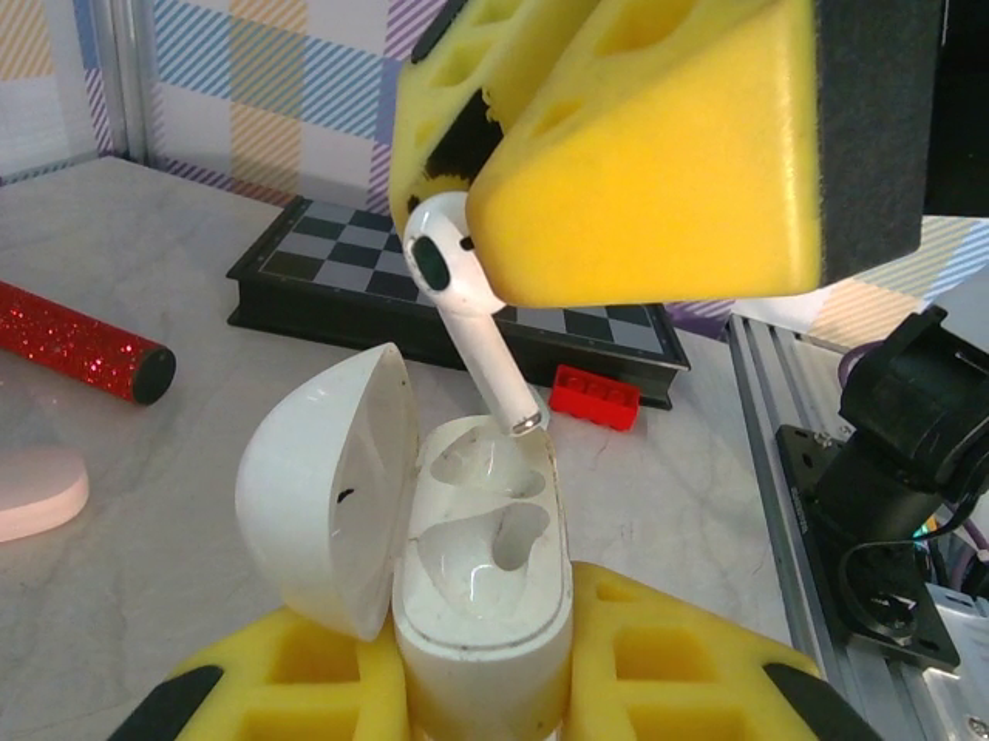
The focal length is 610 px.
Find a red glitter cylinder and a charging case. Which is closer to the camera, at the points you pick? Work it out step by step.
Red glitter cylinder: pixel (47, 332), depth ≈ 36.0 cm
Charging case: pixel (362, 521), depth ≈ 7.1 cm
Compare the depths: 7.1 < 36.0
Closer to the camera: charging case
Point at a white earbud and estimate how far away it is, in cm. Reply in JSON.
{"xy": [438, 246], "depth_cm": 6.8}
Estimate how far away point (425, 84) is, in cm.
9.1
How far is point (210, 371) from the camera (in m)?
0.412
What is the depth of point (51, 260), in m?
0.481
